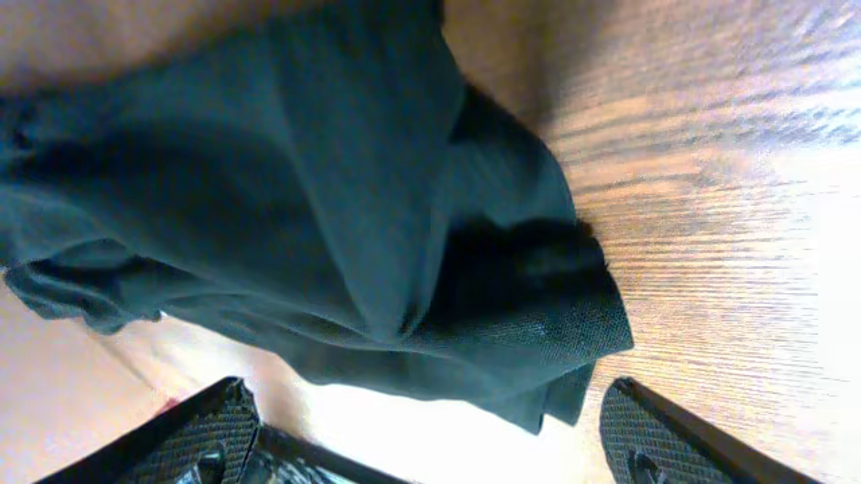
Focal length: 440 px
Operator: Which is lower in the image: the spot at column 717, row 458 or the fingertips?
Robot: the spot at column 717, row 458
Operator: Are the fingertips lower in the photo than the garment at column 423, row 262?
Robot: yes
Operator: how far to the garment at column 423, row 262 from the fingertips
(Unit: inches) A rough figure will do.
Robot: 2
